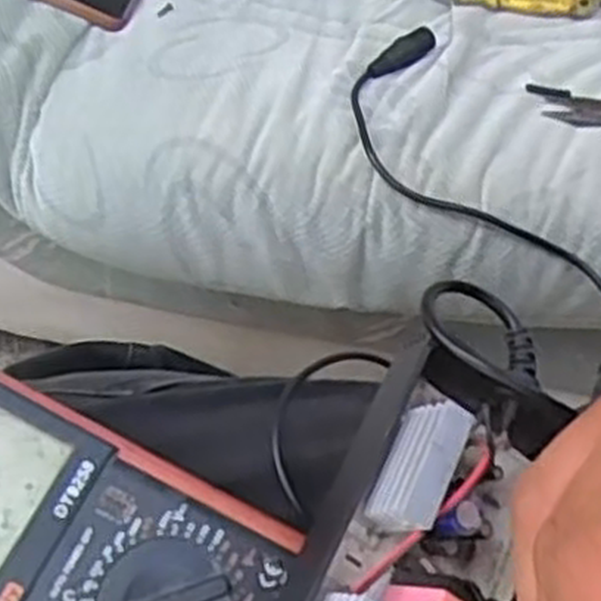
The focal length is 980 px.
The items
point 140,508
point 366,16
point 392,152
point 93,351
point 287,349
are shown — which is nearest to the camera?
point 140,508

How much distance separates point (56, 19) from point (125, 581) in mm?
435

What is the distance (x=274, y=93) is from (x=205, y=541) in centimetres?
35.6

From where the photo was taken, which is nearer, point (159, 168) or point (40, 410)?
point (40, 410)

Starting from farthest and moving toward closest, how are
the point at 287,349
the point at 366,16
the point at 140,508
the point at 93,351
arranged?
the point at 287,349 > the point at 366,16 > the point at 93,351 > the point at 140,508

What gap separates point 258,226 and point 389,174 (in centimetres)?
8.6

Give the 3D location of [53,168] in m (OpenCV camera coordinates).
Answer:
(-0.155, -0.083, 0.609)

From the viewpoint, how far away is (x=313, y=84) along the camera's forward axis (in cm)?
63.1

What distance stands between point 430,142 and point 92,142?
0.21m

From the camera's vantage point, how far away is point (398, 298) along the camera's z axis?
62.9cm

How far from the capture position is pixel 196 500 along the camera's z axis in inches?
13.68

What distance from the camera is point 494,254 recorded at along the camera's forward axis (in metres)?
0.59

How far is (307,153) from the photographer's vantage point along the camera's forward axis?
23.29 inches

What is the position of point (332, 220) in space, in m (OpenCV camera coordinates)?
(0.019, -0.049, 0.589)

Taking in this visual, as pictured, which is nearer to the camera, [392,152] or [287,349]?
[392,152]

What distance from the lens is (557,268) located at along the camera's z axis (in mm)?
589

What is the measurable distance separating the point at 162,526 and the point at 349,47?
415 millimetres

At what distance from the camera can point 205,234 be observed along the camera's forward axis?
1.997 feet

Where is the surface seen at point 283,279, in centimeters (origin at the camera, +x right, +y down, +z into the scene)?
(-1.1, -1.4, 62.8)

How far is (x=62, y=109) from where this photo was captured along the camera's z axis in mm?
607

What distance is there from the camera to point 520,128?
23.98 inches

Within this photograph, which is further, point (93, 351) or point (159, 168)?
point (159, 168)

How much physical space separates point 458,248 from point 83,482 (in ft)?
1.02
